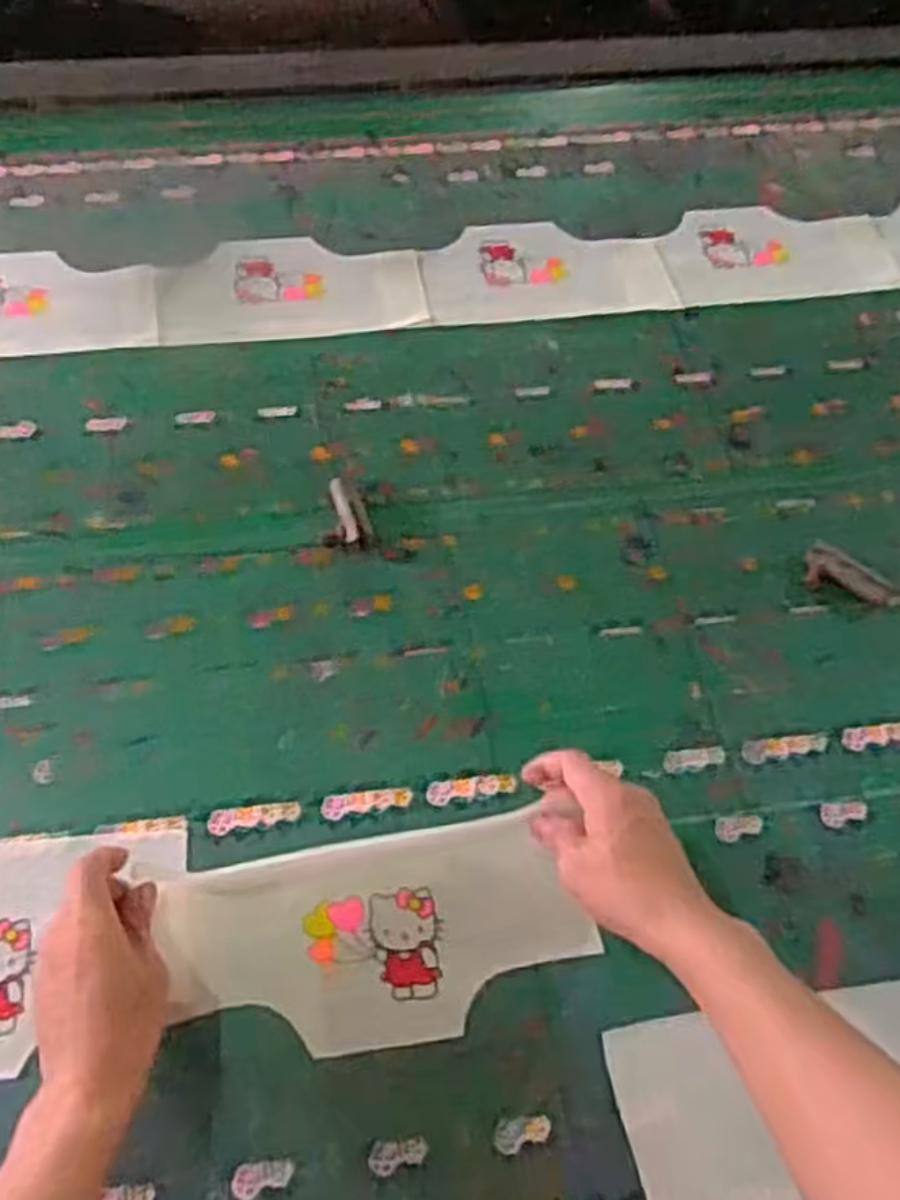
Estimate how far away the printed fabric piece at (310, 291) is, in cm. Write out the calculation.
Edges: (157, 296), (422, 280)
Actual size ≈ 25.5 cm
Size in pixels = sqrt((422 - 157)^2 + (296 - 280)^2) = 265 px
Focal length ≈ 960 px
Depth = focal length * actual size / size in pixels = 960 * 25.5 / 265 = 92.4 cm
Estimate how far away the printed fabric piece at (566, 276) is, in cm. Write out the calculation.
Edges: (423, 283), (666, 269)
Actual size ≈ 24.1 cm
Size in pixels = sqrt((666 - 423)^2 + (283 - 269)^2) = 243 px
Depth = focal length * actual size / size in pixels = 960 * 24.1 / 243 = 95.2 cm
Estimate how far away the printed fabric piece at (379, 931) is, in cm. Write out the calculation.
Edges: (171, 1003), (594, 922)
Actual size ≈ 26.9 cm
Size in pixels = sqrt((594 - 171)^2 + (1003 - 922)^2) = 431 px
Depth = focal length * actual size / size in pixels = 960 * 26.9 / 431 = 59.9 cm
